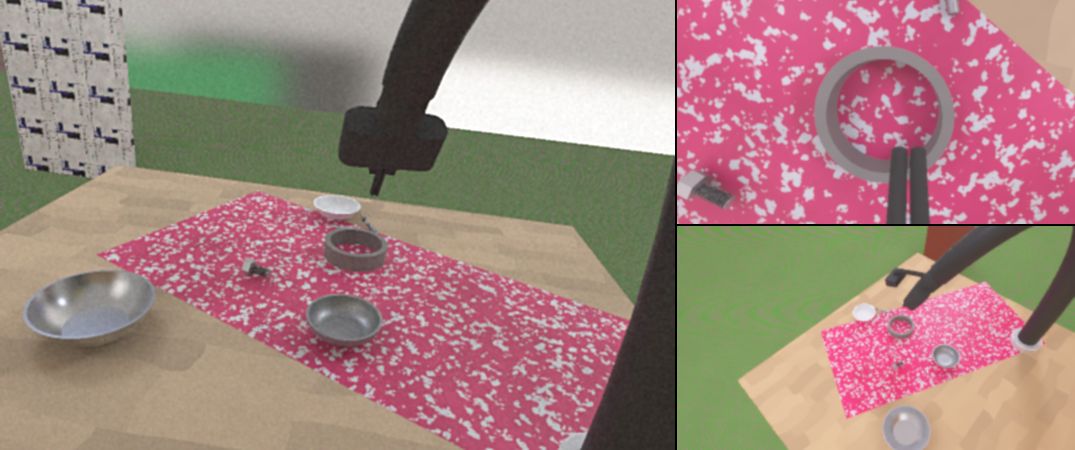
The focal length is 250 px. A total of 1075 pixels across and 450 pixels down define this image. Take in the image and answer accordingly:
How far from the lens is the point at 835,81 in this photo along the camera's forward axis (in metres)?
0.164

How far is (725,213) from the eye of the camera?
22.3 centimetres

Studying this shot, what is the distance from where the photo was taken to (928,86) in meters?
0.179

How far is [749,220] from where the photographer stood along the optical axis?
0.222 m

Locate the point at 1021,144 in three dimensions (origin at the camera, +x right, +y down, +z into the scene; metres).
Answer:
(0.111, 0.024, 0.177)

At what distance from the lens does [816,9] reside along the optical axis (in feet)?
0.594

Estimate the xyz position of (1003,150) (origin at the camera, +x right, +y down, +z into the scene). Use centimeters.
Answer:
(9.8, 2.9, 18.0)

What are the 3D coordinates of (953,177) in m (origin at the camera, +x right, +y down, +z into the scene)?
(0.062, 0.052, 0.189)

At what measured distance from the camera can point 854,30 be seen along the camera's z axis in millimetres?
180

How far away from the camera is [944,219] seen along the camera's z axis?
197 millimetres

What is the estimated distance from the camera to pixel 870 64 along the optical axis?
182 millimetres

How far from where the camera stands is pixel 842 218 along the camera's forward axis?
0.210m
